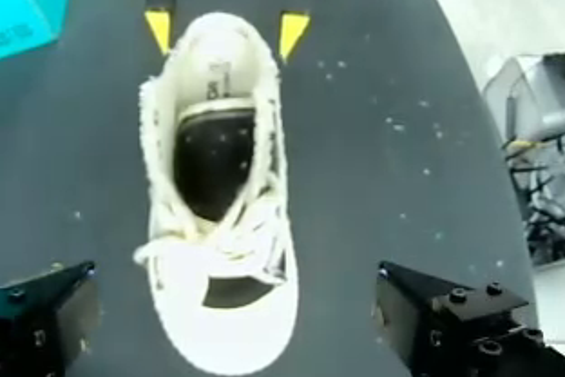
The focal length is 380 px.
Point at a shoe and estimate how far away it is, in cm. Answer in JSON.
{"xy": [218, 258], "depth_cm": 19.4}
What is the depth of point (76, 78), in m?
0.342
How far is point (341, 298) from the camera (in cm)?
25.4
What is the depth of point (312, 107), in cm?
31.8
